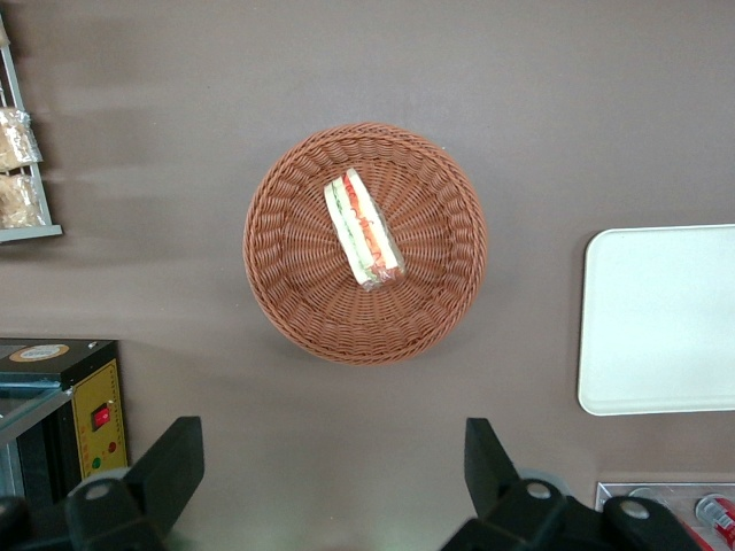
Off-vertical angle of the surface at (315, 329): 39 deg
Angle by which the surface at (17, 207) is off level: 10 deg
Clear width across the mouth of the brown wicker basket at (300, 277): 27.5 centimetres
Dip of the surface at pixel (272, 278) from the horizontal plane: 57 deg
